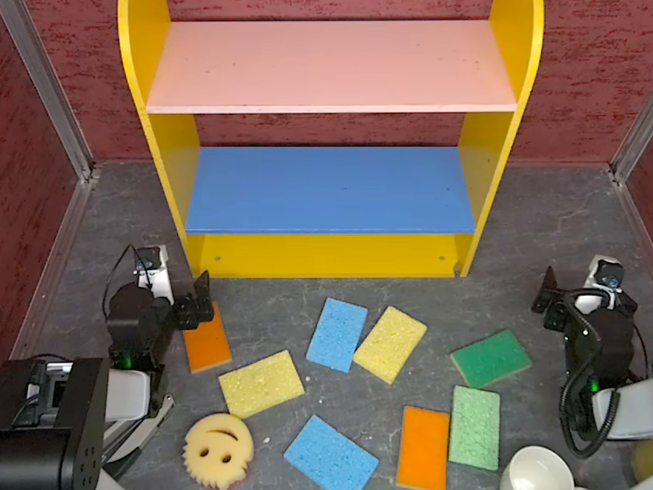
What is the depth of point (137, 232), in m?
1.112
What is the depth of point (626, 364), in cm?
70.9
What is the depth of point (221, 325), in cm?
98.2
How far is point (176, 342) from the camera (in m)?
0.959
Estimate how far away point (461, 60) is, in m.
0.803
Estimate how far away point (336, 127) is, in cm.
119.4
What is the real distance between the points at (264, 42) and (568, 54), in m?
0.593
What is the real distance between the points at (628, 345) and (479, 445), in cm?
27.5
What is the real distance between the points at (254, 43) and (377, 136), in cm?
44.5
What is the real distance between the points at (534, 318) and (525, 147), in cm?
41.7
